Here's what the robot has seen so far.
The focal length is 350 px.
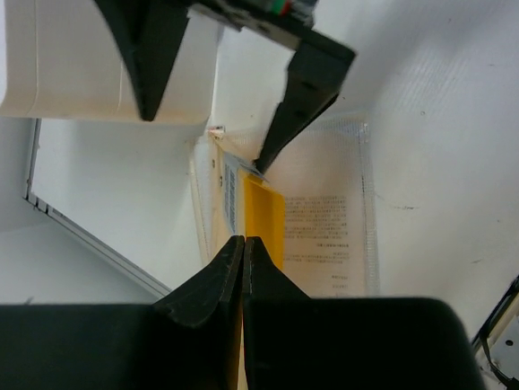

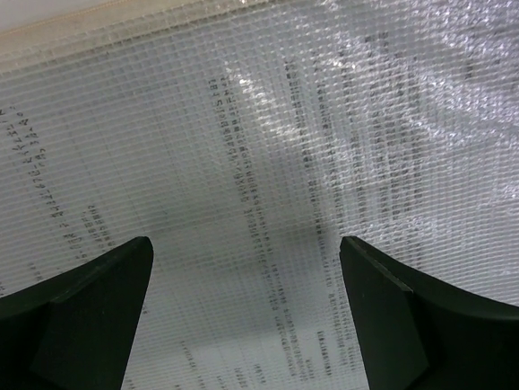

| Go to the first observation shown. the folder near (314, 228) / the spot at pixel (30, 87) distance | 0.300 m. |
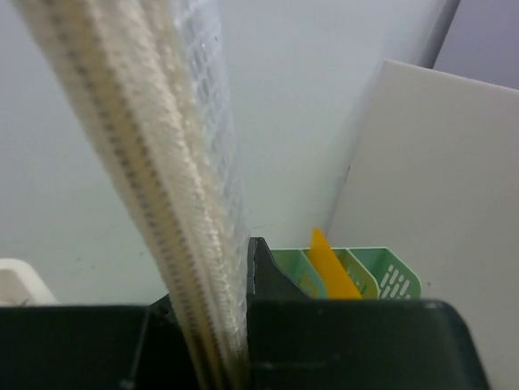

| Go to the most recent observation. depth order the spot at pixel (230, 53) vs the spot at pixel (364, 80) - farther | The spot at pixel (364, 80). |
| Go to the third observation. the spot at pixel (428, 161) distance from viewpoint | 0.711 m. |
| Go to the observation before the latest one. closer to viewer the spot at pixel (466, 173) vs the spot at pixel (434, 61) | The spot at pixel (434, 61). |
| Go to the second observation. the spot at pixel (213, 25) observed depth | 0.123 m. |
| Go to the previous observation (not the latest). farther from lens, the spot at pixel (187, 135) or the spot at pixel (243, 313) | The spot at pixel (243, 313). |
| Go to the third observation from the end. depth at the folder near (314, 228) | 0.407 m. |
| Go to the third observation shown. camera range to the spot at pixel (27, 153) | 0.421 m. |
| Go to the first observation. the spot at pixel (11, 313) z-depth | 0.033 m. |
